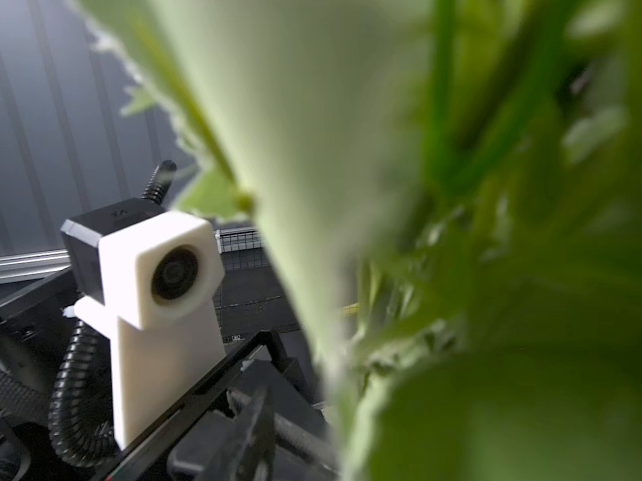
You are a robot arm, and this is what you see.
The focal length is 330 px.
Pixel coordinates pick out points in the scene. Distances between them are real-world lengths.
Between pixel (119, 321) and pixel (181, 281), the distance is 0.021 m.
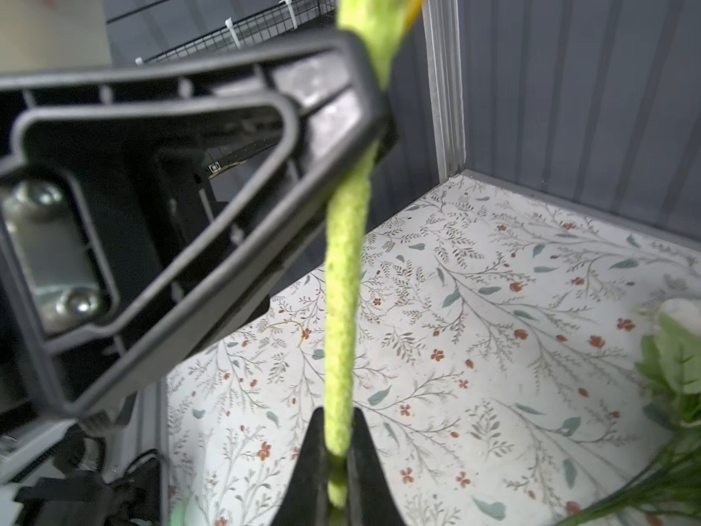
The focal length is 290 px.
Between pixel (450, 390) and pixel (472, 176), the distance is 0.457 m.
